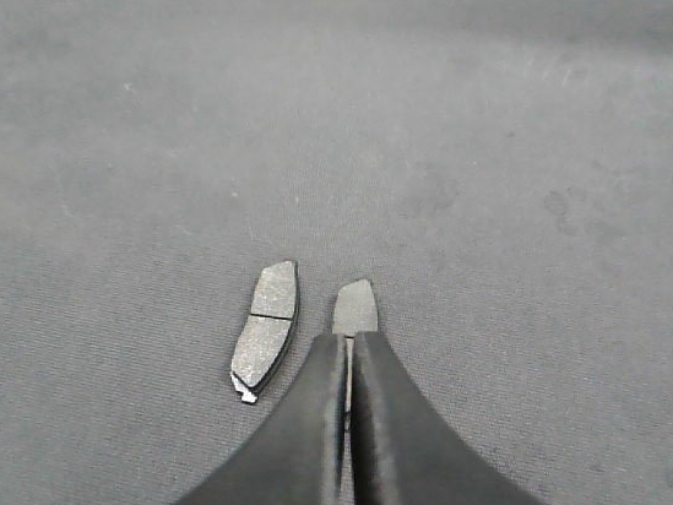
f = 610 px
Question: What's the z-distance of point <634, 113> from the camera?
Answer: 0.567 m.

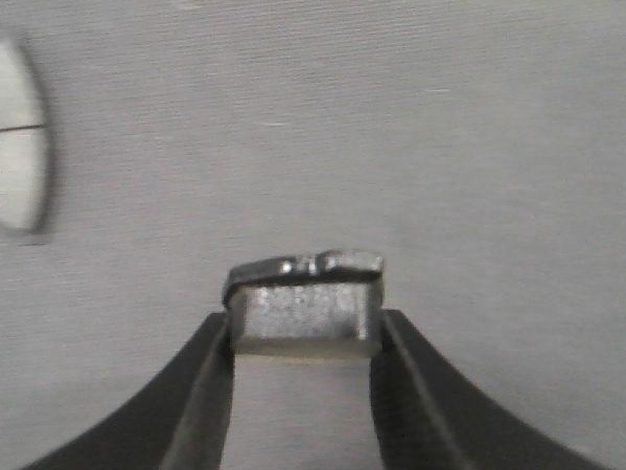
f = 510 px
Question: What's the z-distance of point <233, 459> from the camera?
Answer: 0.291 m.

